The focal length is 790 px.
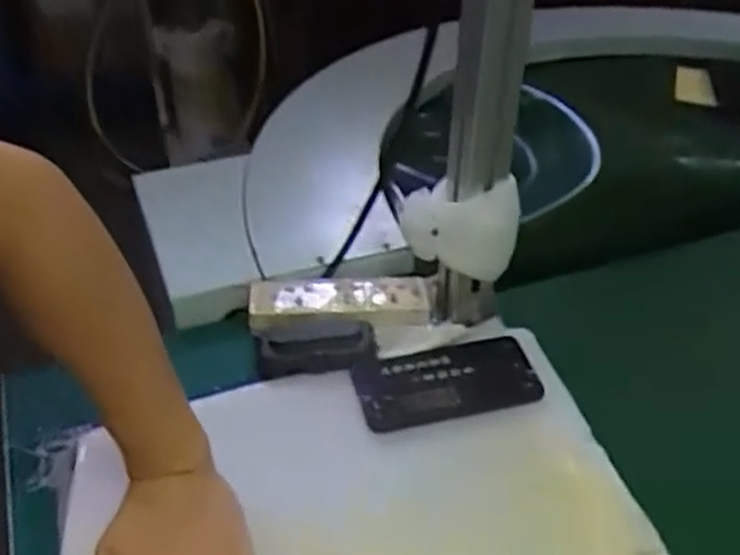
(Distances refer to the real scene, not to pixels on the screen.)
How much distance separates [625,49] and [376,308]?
2.989ft

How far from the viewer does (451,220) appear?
0.680 meters

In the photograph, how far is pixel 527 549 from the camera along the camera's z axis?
574 mm

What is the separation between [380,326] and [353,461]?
0.541 ft

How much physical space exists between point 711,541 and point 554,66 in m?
0.811

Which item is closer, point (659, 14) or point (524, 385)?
point (524, 385)

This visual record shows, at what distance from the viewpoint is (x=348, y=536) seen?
1.903 ft

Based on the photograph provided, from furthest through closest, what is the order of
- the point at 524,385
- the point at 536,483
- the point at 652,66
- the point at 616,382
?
1. the point at 652,66
2. the point at 616,382
3. the point at 524,385
4. the point at 536,483

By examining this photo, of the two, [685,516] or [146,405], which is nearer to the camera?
[146,405]

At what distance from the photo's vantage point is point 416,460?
24.82 inches

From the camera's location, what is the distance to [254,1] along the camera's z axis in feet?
8.218

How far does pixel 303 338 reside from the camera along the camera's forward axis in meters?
0.720

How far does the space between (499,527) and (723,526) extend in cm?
41.2

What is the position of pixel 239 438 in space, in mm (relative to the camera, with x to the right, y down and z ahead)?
(-108, 133, 651)

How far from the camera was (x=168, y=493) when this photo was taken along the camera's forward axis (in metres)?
0.557

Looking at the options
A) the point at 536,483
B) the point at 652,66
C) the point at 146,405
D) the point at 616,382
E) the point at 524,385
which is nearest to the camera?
the point at 146,405

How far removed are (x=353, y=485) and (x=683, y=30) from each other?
3.845 ft

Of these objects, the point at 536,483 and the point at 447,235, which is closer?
the point at 536,483

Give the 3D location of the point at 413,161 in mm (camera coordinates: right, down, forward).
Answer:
(60, -160, 1089)

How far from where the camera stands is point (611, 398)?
2.874ft

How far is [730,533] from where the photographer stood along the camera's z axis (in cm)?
86.3

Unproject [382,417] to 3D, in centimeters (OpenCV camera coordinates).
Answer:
(1.0, 11.6, 65.6)

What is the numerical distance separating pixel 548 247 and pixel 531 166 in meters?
0.171
